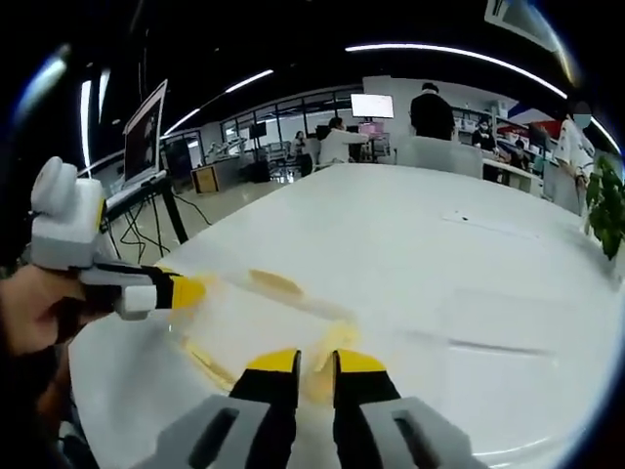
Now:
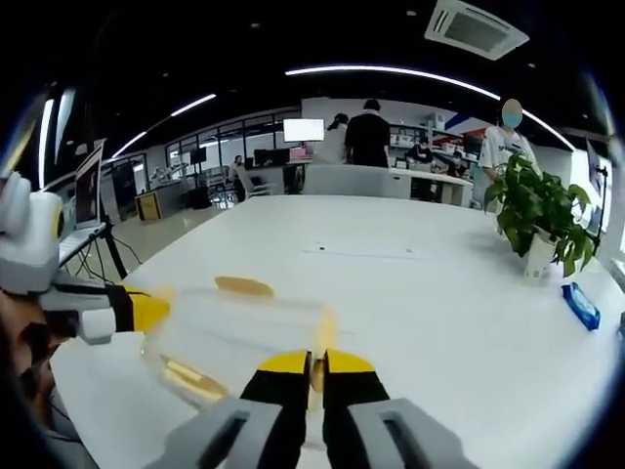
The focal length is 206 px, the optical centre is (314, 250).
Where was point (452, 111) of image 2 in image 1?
[514, 100]
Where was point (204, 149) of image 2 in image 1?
[264, 124]
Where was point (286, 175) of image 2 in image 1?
[352, 152]
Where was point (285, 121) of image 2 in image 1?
[352, 96]
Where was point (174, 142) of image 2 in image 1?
[230, 119]
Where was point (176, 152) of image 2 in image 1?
[232, 129]
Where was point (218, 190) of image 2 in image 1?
[278, 165]
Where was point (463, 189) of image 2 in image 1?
[530, 182]
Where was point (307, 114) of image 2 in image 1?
[370, 92]
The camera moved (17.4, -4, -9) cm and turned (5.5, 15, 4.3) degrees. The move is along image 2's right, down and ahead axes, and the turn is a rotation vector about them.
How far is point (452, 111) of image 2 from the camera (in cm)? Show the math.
Match in image 1: (514, 100)
Lens distortion: too large to triangulate
Depth ≈ 346.1 cm
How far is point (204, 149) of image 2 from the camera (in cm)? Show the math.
Match in image 1: (264, 124)
Lens distortion: too large to triangulate
Depth ≈ 386.5 cm
